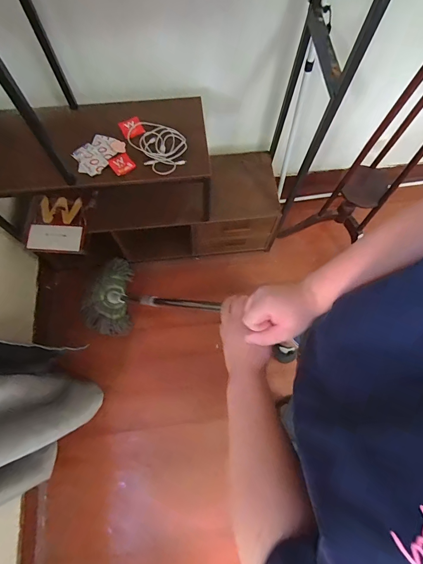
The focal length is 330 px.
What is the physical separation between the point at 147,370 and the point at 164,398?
144mm

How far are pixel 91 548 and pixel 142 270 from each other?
1.01m

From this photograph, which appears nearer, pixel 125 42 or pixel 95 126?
pixel 125 42

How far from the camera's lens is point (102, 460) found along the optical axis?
1.24m

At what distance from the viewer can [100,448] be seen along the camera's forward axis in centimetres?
124.2

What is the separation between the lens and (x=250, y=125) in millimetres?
1185

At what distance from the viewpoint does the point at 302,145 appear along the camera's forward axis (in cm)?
131.1

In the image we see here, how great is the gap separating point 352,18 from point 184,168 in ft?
1.98

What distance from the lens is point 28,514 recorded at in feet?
3.65

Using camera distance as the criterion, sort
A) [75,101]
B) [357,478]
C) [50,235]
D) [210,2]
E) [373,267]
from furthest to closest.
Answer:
[50,235]
[75,101]
[210,2]
[373,267]
[357,478]

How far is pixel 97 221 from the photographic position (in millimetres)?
1216

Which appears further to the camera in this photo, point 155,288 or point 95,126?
point 155,288

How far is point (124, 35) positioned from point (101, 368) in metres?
1.11

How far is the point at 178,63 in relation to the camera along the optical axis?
0.95 metres

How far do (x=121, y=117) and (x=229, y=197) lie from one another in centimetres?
43.8

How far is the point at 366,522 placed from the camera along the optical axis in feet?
0.69

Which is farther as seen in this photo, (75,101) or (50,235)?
(50,235)

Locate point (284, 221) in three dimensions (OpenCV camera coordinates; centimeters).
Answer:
(35.7, -29.6, 158.6)

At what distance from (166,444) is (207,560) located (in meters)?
0.42

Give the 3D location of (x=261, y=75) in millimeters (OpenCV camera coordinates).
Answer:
(156, -646, 1001)

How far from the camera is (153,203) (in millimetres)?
1234

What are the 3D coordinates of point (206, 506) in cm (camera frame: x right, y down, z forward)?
(-1.9, 88.5, 132.0)

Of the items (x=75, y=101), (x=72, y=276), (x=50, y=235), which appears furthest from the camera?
(x=72, y=276)
